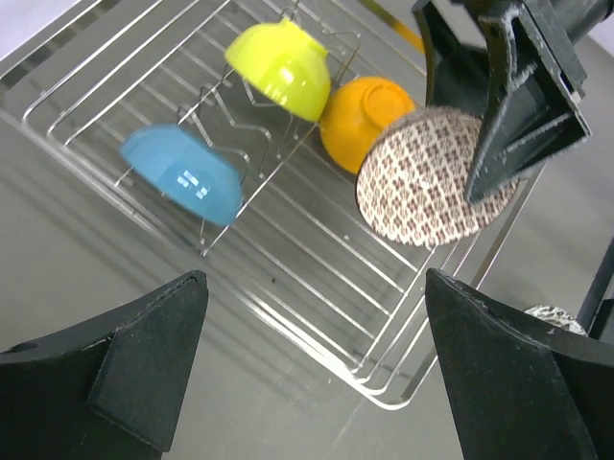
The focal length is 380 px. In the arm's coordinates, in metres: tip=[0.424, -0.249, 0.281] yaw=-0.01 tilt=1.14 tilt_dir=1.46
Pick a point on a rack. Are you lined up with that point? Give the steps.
Rack: at (299, 258)
Where the gripper would land if it went straight down: (269, 311)
Error right in the picture ≈ 0.031 m
Error up in the picture ≈ 0.057 m
Picture right, in the arm's axes = (cos(yaw), sin(yaw)) = (cos(-0.01), sin(-0.01)) = (1.000, -0.010)
Picture up, in the arm's axes = (-sin(yaw), cos(yaw)) = (0.010, 1.000)
Move = error right * picture right + error up * picture up = 0.031 * (1.000, -0.010) + 0.057 * (0.010, 1.000) = (0.032, 0.057) m
Target = tip + move = (0.424, -0.249) + (0.032, 0.057) = (0.456, -0.192) m
Length of the move = sqrt(0.032^2 + 0.057^2) = 0.065 m
Lined up (within 0.02 m)? 0.065 >= 0.02, so no
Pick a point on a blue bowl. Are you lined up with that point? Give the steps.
Blue bowl: at (177, 163)
Where the gripper would land if it went straight down: (269, 311)
Error right in the picture ≈ -0.084 m
Error up in the picture ≈ 0.110 m
Picture right, in the arm's axes = (cos(yaw), sin(yaw)) = (cos(-0.01), sin(-0.01)) = (1.000, -0.010)
Picture up, in the arm's axes = (-sin(yaw), cos(yaw)) = (0.010, 1.000)
Move = error right * picture right + error up * picture up = -0.084 * (1.000, -0.010) + 0.110 * (0.010, 1.000) = (-0.083, 0.111) m
Target = tip + move = (0.424, -0.249) + (-0.083, 0.111) = (0.341, -0.138) m
Length of the move = sqrt((-0.083)^2 + 0.111^2) = 0.139 m
Lined up (within 0.02 m)? 0.139 >= 0.02, so no
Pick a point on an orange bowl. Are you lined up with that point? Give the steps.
Orange bowl: at (369, 103)
Where the gripper would land if it went straight down: (269, 311)
Error right in the picture ≈ 0.089 m
Error up in the picture ≈ 0.201 m
Picture right, in the arm's axes = (cos(yaw), sin(yaw)) = (cos(-0.01), sin(-0.01)) = (1.000, -0.010)
Picture up, in the arm's axes = (-sin(yaw), cos(yaw)) = (0.010, 1.000)
Move = error right * picture right + error up * picture up = 0.089 * (1.000, -0.010) + 0.201 * (0.010, 1.000) = (0.091, 0.200) m
Target = tip + move = (0.424, -0.249) + (0.091, 0.200) = (0.515, -0.049) m
Length of the move = sqrt(0.091^2 + 0.200^2) = 0.220 m
Lined up (within 0.02 m)? 0.220 >= 0.02, so no
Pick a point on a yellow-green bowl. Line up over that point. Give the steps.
Yellow-green bowl: at (275, 57)
Where the gripper would land if it went straight down: (269, 311)
Error right in the picture ≈ -0.009 m
Error up in the picture ≈ 0.214 m
Picture right, in the arm's axes = (cos(yaw), sin(yaw)) = (cos(-0.01), sin(-0.01)) = (1.000, -0.010)
Picture up, in the arm's axes = (-sin(yaw), cos(yaw)) = (0.010, 1.000)
Move = error right * picture right + error up * picture up = -0.009 * (1.000, -0.010) + 0.214 * (0.010, 1.000) = (-0.007, 0.214) m
Target = tip + move = (0.424, -0.249) + (-0.007, 0.214) = (0.417, -0.035) m
Length of the move = sqrt((-0.007)^2 + 0.214^2) = 0.214 m
Lined up already (within 0.02 m)? 0.214 >= 0.02, so no
